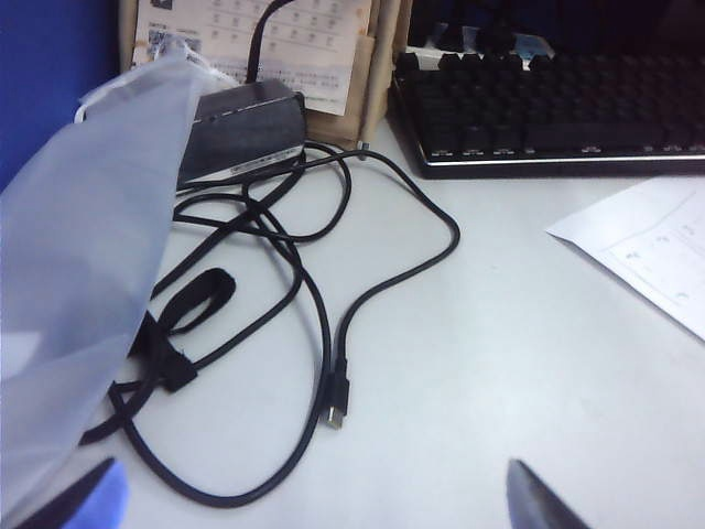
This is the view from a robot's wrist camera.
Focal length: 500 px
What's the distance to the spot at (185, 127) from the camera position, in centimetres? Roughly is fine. 28 centimetres from the camera.
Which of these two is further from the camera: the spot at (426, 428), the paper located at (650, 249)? The farther one is the paper located at (650, 249).
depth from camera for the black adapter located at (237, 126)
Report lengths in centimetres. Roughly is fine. Somewhere near 31 centimetres.
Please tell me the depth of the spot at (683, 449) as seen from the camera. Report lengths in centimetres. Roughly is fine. Its depth is about 22 centimetres.
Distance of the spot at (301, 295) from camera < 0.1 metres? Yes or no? No
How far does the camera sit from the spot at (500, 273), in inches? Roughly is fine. The camera is 12 inches from the spot at (500, 273).
